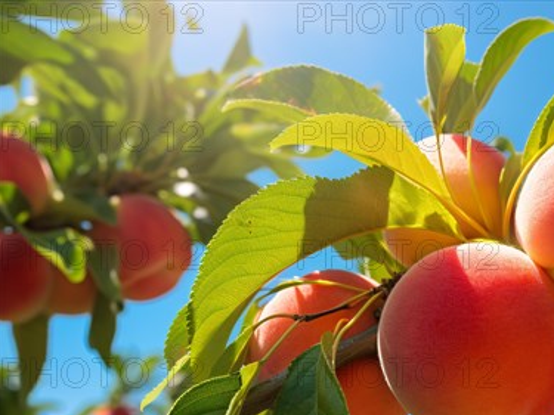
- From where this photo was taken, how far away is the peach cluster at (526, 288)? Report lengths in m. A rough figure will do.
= 0.38
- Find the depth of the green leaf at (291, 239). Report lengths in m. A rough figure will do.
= 0.39
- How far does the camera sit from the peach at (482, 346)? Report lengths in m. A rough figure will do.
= 0.37
